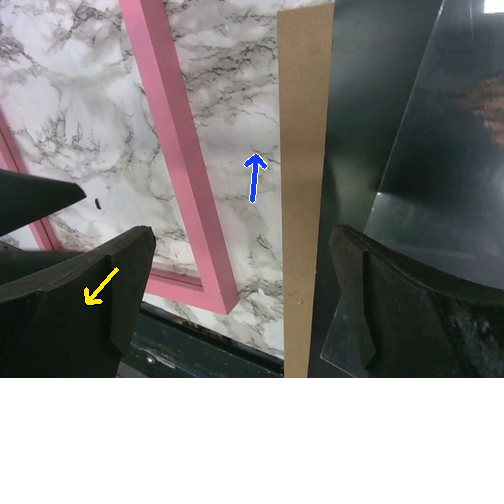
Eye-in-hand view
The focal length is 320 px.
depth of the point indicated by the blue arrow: 21.8 centimeters
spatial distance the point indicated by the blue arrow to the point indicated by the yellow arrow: 14.9 centimeters
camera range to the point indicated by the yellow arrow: 9.0 centimeters
